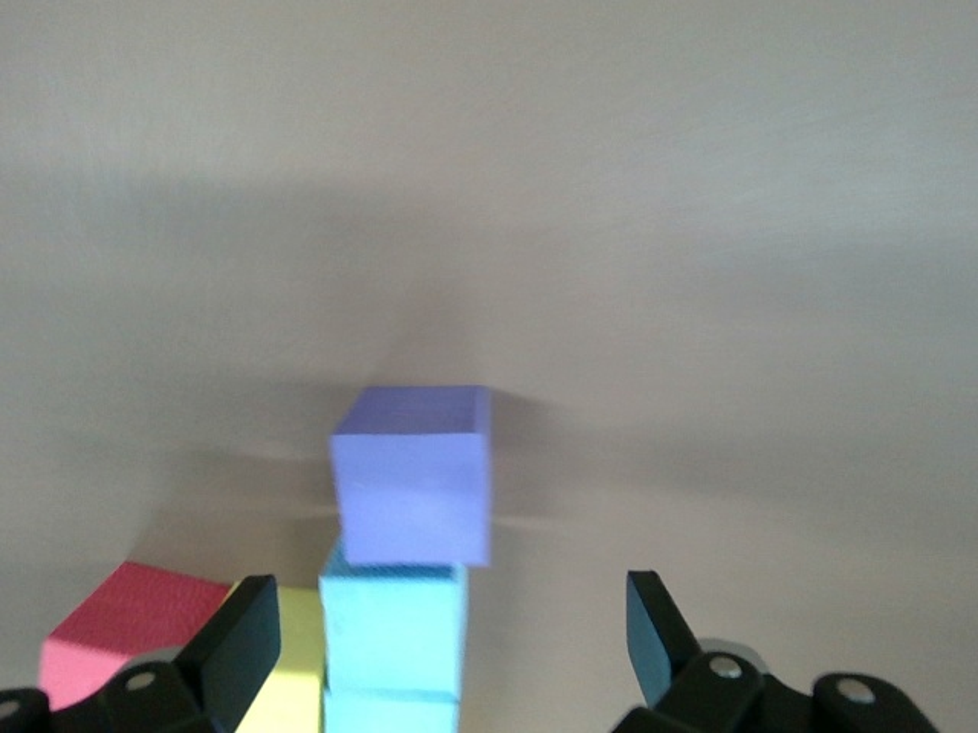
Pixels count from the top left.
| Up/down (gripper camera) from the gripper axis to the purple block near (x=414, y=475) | up |
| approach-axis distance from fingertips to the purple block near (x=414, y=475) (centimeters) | 6.8 |
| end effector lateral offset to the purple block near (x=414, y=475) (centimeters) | left by 1.9 |
